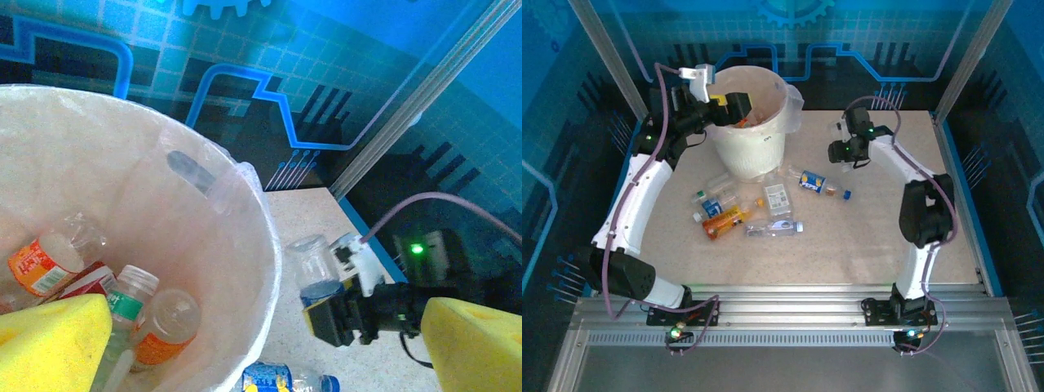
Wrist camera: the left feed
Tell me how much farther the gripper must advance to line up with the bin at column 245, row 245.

6.3 in

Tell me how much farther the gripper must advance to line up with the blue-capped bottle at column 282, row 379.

8.0 in

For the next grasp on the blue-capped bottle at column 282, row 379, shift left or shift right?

right

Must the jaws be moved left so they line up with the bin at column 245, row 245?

yes

